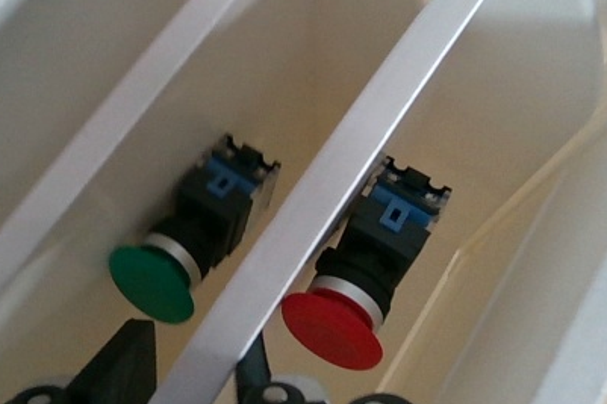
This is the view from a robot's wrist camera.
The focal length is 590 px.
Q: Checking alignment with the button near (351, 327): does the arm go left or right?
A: Confirmed: right.
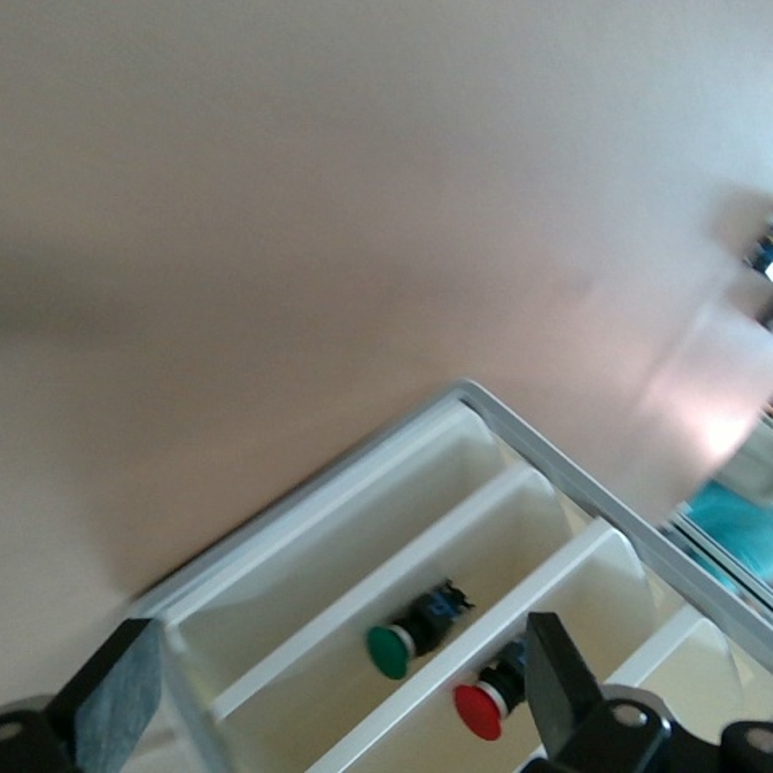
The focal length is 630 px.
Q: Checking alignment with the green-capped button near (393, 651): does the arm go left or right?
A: Confirmed: right.
